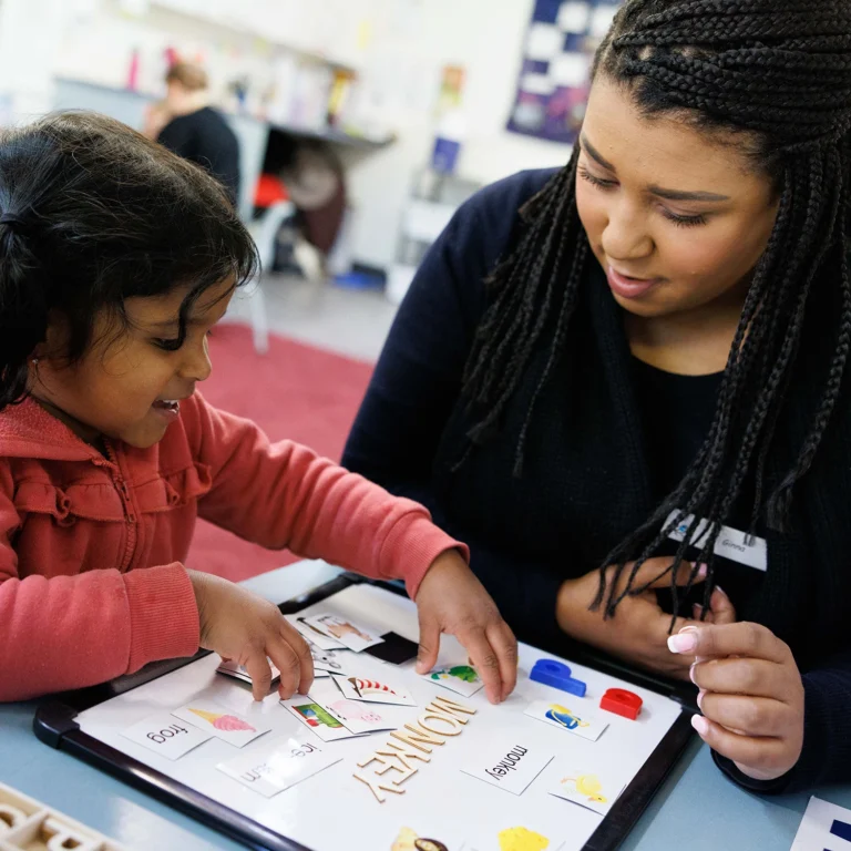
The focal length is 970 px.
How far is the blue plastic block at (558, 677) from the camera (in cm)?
81.0
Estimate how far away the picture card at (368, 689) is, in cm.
72.9
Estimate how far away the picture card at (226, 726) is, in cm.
64.9
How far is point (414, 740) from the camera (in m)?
0.676
